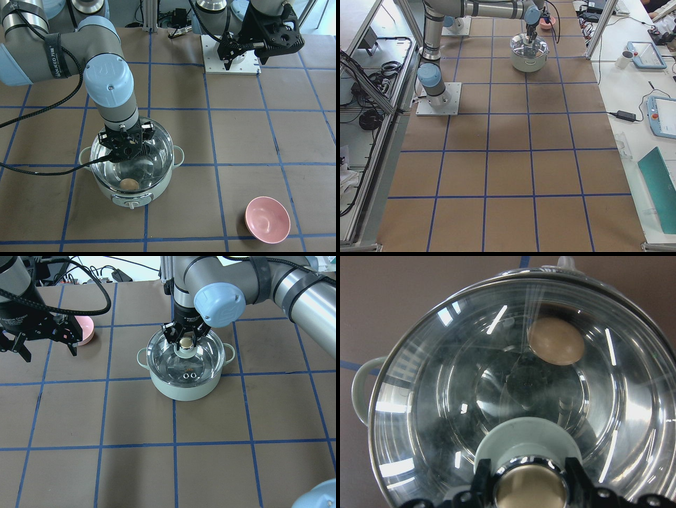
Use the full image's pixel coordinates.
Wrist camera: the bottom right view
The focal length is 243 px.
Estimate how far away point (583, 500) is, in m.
0.12
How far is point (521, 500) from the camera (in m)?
0.12
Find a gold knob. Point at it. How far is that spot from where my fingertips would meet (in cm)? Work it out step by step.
Where the fingertips would meet: at (527, 471), depth ≈ 16.0 cm
Gold knob: at (530, 493), depth ≈ 12.5 cm
Ahead = object depth − fingertip depth = 12.5 − 16.0 = -3.5 cm
Right of the fingertips ≈ -0.1 cm
Down from the fingertips ≈ -0.2 cm
Total distance = √(ahead² + right² + down²) = √((-3.5)² + (-0.1)² + (-0.2)²) = 3.5 cm
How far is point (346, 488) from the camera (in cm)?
36.5
